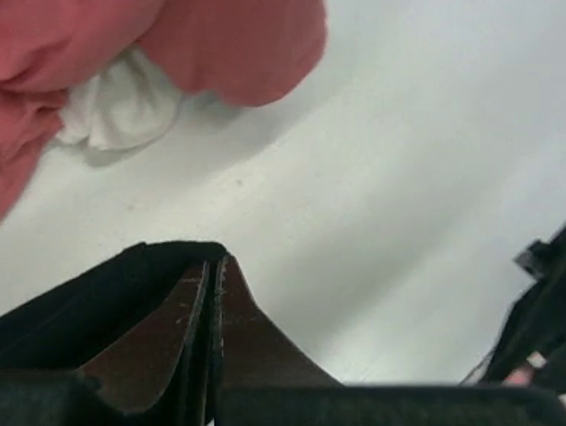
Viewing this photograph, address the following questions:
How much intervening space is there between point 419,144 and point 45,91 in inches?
14.28

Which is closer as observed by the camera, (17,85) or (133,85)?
(17,85)

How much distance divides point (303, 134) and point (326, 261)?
0.13 metres

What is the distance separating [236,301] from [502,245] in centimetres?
54.3

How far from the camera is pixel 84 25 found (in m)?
0.42

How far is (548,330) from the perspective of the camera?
0.28m

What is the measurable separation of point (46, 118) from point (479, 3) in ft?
1.60

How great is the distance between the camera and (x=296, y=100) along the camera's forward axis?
1.949 ft

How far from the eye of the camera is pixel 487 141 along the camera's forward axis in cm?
63.1

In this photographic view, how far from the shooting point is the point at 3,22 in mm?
484

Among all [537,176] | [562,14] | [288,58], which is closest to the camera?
[288,58]

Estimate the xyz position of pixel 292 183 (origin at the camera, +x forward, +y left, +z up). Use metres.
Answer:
(0.570, -0.009, 0.029)

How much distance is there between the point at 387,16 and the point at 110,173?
1.123ft

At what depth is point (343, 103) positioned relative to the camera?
1.986ft

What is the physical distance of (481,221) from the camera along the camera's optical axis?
1.982ft

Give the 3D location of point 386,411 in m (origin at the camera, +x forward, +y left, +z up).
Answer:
(0.034, -0.006, -0.011)

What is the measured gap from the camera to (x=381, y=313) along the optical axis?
55.6cm

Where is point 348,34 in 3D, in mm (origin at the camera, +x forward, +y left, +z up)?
(629, -68, 188)

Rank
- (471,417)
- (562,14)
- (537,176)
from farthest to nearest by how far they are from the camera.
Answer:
(562,14) → (537,176) → (471,417)

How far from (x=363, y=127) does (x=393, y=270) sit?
0.14 m

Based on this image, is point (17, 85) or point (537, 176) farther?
point (537, 176)

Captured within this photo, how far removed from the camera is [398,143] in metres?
0.61

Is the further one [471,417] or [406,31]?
[406,31]
